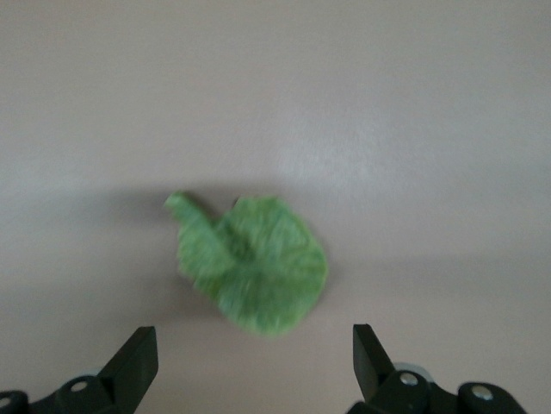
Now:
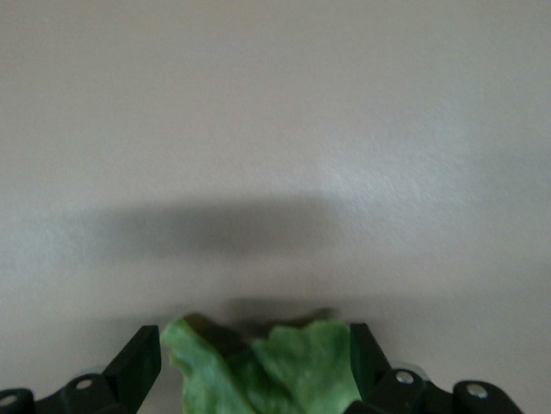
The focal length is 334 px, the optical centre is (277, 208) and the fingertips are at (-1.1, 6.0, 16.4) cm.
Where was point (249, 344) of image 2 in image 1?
[223, 212]
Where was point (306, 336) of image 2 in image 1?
[258, 201]
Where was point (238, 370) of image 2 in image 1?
[215, 225]
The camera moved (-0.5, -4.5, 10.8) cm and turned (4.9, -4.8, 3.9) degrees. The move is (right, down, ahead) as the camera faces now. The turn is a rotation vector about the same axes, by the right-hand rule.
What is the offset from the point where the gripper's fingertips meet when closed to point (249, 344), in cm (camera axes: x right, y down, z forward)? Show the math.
In image 1: (223, 212)
Lens distortion: small
Without the rotation = (223, 212) rotated by (-4.9, 4.8, -3.9) degrees = (253, 243)
Shift in y = 243 - 344 = -101 px
Pixels from centre = 243 - 208 = 35 px
Depth = (focal length * move down - pixels from centre * move ahead) / shift = (334 * (-4.5) - 35 * 10.8) / (-101) = (-1503 - 378) / (-101) = -1881 / (-101) = 18.6 cm
Right of the camera = (x - centre x) * depth / focal length = (249 - 277) * 18.6 / 334 = -1.6 cm
Down from the camera = (y - centre y) * depth / focal length = (344 - 208) * 18.6 / 334 = 7.6 cm
Offset = (right, down, depth) - fingertips = (-1.6, 7.6, 18.6) - (-1.1, 6.0, 16.4) = (-0.5, 1.6, 2.2) cm
Would closing now pinch that exact spot? no
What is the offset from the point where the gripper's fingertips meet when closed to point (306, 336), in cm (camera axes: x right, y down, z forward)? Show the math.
In image 1: (258, 201)
Lens distortion: small
Without the rotation = (258, 201) rotated by (-4.9, 4.8, -3.9) degrees = (287, 230)
Shift in y = 230 - 336 = -106 px
Pixels from centre = 230 - 208 = 22 px
Depth = (focal length * move down - pixels from centre * move ahead) / shift = (334 * (-4.5) - 22 * 10.8) / (-106) = (-1503 - 237.6) / (-106) = -1740.6 / (-106) = 16.4 cm
Right of the camera = (x - centre x) * depth / focal length = (306 - 277) * 16.4 / 334 = 1.4 cm
Down from the camera = (y - centre y) * depth / focal length = (336 - 208) * 16.4 / 334 = 6.3 cm
Offset = (right, down, depth) - fingertips = (1.4, 6.3, 16.4) - (-1.1, 6.0, 16.4) = (2.5, 0.3, 0.0) cm
Would closing now pinch that exact spot? maybe
